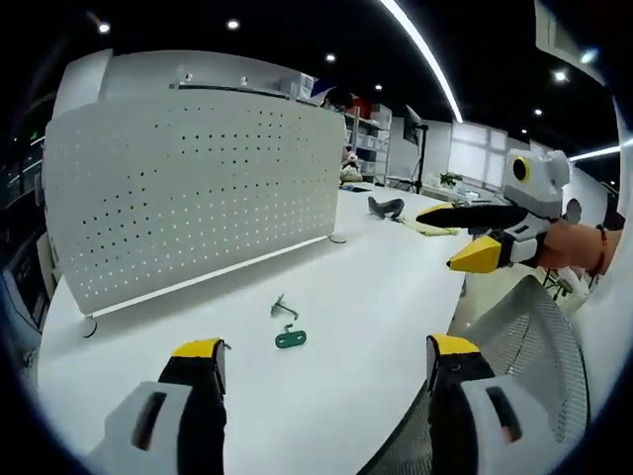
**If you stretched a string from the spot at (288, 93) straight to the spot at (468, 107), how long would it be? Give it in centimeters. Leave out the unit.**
420

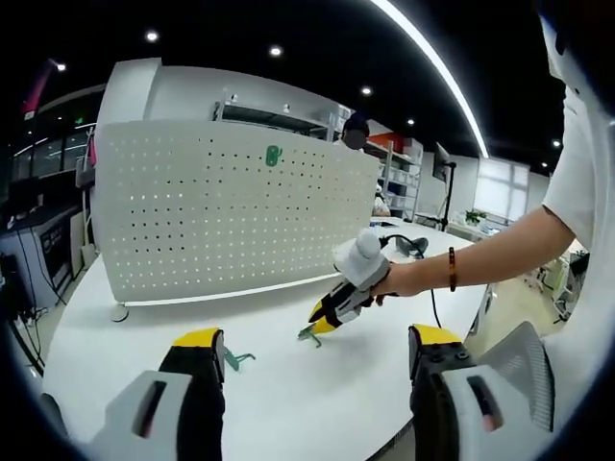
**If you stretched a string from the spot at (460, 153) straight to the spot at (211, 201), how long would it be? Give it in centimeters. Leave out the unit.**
636

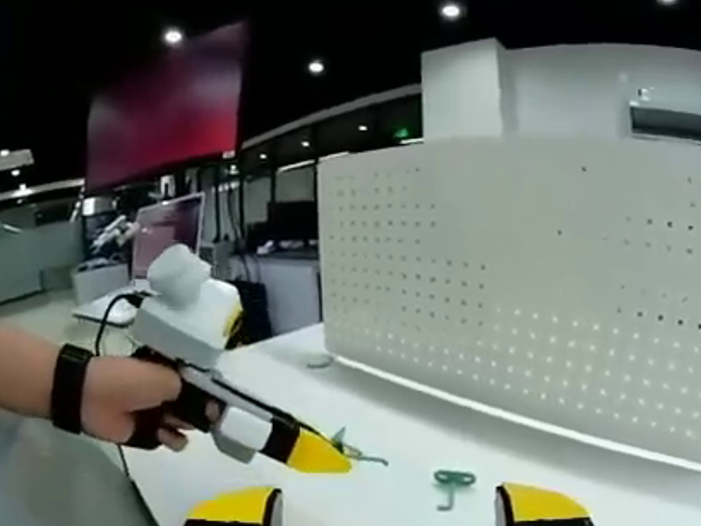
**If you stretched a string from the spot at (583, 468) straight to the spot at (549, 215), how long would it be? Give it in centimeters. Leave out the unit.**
30

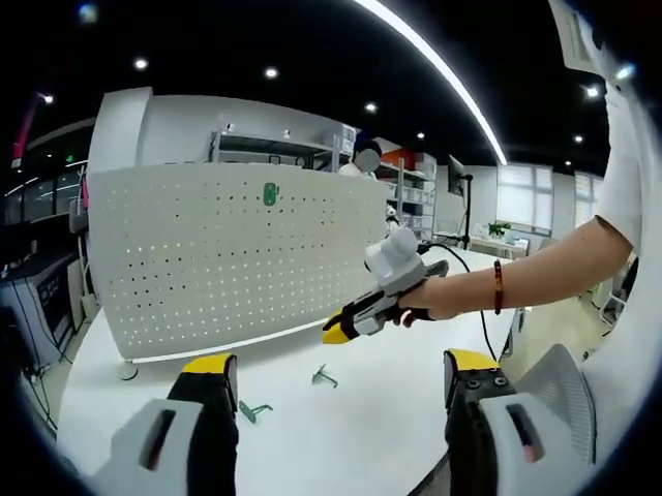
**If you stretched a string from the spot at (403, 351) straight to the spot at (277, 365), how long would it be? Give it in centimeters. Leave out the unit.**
27

